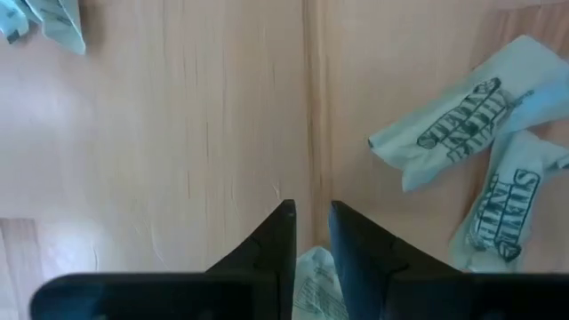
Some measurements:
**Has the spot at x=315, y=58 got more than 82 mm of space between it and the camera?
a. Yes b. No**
a

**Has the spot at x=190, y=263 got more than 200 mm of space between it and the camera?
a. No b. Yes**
a

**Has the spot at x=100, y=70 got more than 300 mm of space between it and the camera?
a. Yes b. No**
b

